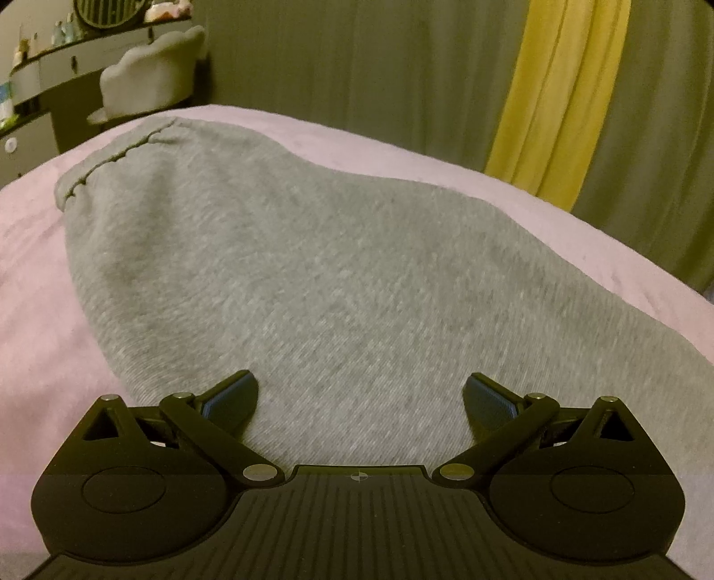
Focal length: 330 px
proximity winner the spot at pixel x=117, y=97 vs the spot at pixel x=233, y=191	The spot at pixel x=233, y=191.
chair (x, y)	x=147, y=76
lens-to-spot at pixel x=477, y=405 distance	4.8 inches.
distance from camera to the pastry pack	Not found.
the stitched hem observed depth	8.0 inches.
